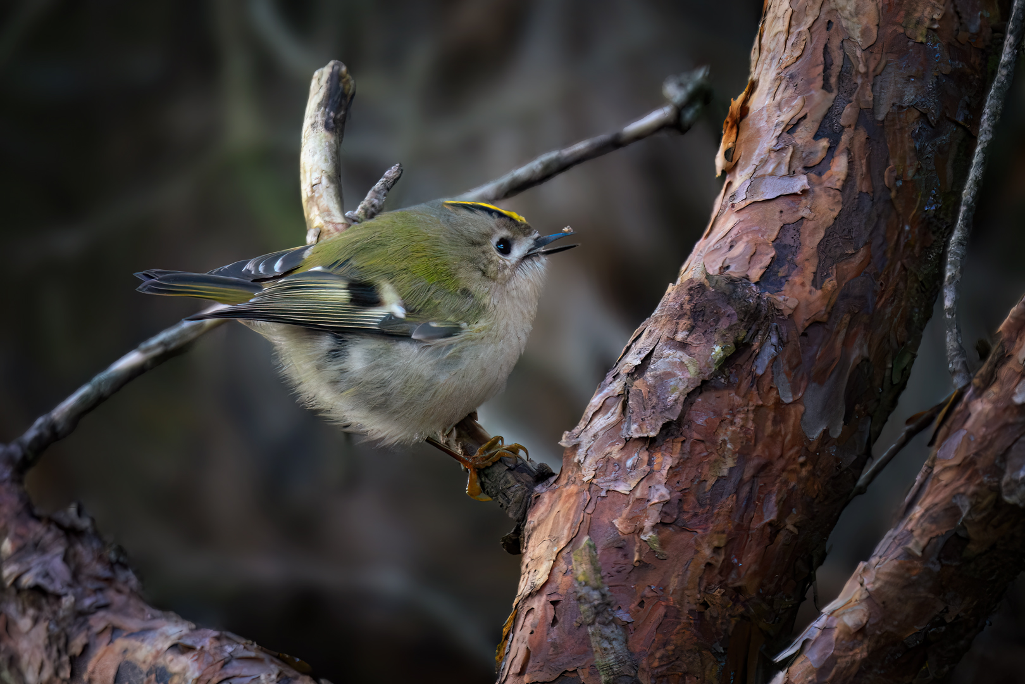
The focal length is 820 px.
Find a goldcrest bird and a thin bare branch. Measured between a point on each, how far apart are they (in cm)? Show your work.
Goldcrest bird: pixel (391, 314), depth ≈ 15.3 cm
Thin bare branch: pixel (579, 153), depth ≈ 18.1 cm
Difference in the image plane ≈ 5.2 cm
Depth difference = 18.1 - 15.3 = 2.8 cm
Straight-line distance = sqrt(difference in the image plane^2 + depth difference^2) = sqrt(5.2^2 + 2.8^2) = 5.9 cm
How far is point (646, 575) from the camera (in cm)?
10.7
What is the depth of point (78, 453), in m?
0.231
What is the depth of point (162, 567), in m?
0.223
